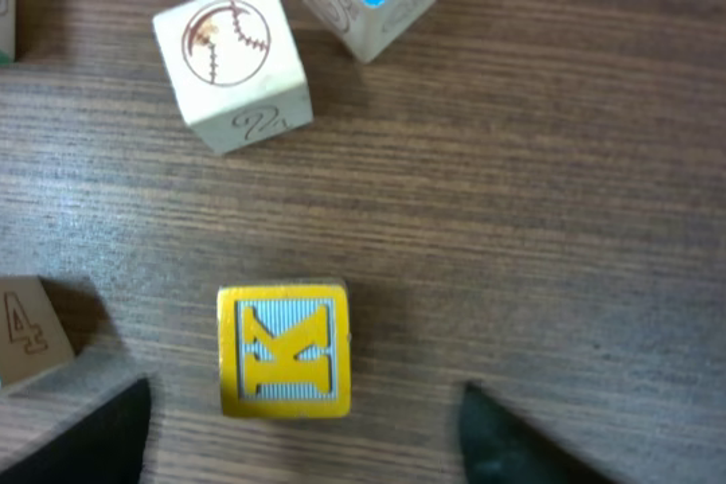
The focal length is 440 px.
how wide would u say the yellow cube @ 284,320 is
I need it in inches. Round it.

I'd put it at 1 in.

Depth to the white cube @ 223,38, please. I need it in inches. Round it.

About 4 in.

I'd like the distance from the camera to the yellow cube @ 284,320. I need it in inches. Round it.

Estimated at 4 in.

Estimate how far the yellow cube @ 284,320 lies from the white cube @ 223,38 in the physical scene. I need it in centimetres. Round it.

Close to 7 cm.

